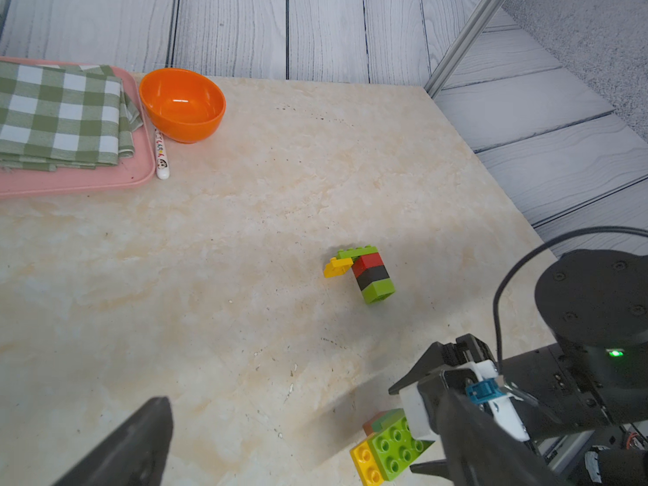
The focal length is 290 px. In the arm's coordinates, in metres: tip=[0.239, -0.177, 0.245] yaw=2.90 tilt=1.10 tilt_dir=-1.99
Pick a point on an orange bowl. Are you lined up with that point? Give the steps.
Orange bowl: pixel (182, 98)
Spot straight below the gripper: (216, 437)
Error right in the picture: about -0.115 m
Error up in the picture: about 0.390 m
Picture right, in the arm's axes = (cos(yaw), sin(yaw)) = (cos(2.90), sin(2.90)) = (-0.971, 0.239)
Picture up, in the arm's axes = (-sin(yaw), cos(yaw)) = (-0.239, -0.971)
Move = error right * picture right + error up * picture up = -0.115 * (-0.971, 0.239) + 0.390 * (-0.239, -0.971) = (0.018, -0.406) m
Goal = tip + move = (0.239, -0.177) + (0.018, -0.406) = (0.257, -0.583) m
Length of the move = sqrt(0.018^2 + (-0.406)^2) = 0.406 m
Lined up (within 0.02 m)? 0.406 >= 0.02, so no
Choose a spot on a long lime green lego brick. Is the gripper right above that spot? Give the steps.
Long lime green lego brick: pixel (346, 253)
Spot straight below the gripper: (216, 437)
Error right in the picture: about 0.137 m
Error up in the picture: about 0.196 m
Picture right, in the arm's axes = (cos(yaw), sin(yaw)) = (cos(2.90), sin(2.90)) = (-0.971, 0.239)
Picture up, in the arm's axes = (-sin(yaw), cos(yaw)) = (-0.239, -0.971)
Move = error right * picture right + error up * picture up = 0.137 * (-0.971, 0.239) + 0.196 * (-0.239, -0.971) = (-0.180, -0.158) m
Goal = tip + move = (0.239, -0.177) + (-0.180, -0.158) = (0.059, -0.335) m
Length of the move = sqrt((-0.180)^2 + (-0.158)^2) = 0.240 m
Lined up (within 0.02 m)? 0.240 >= 0.02, so no
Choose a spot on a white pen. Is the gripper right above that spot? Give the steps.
White pen: pixel (162, 164)
Spot straight below the gripper: (216, 437)
Error right in the picture: about -0.117 m
Error up in the picture: about 0.283 m
Picture right, in the arm's axes = (cos(yaw), sin(yaw)) = (cos(2.90), sin(2.90)) = (-0.971, 0.239)
Picture up, in the arm's axes = (-sin(yaw), cos(yaw)) = (-0.239, -0.971)
Move = error right * picture right + error up * picture up = -0.117 * (-0.971, 0.239) + 0.283 * (-0.239, -0.971) = (0.046, -0.303) m
Goal = tip + move = (0.239, -0.177) + (0.046, -0.303) = (0.285, -0.480) m
Length of the move = sqrt(0.046^2 + (-0.303)^2) = 0.306 m
Lined up (within 0.02 m)? 0.306 >= 0.02, so no
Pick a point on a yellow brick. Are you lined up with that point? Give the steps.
Yellow brick: pixel (360, 454)
Spot straight below the gripper: (216, 437)
Error right in the picture: about 0.121 m
Error up in the picture: about -0.012 m
Picture right, in the arm's axes = (cos(yaw), sin(yaw)) = (cos(2.90), sin(2.90)) = (-0.971, 0.239)
Picture up, in the arm's axes = (-sin(yaw), cos(yaw)) = (-0.239, -0.971)
Move = error right * picture right + error up * picture up = 0.121 * (-0.971, 0.239) + (-0.012) * (-0.239, -0.971) = (-0.115, 0.041) m
Goal = tip + move = (0.239, -0.177) + (-0.115, 0.041) = (0.124, -0.136) m
Length of the move = sqrt((-0.115)^2 + 0.041^2) = 0.122 m
Lined up (within 0.02 m)? 0.122 >= 0.02, so no
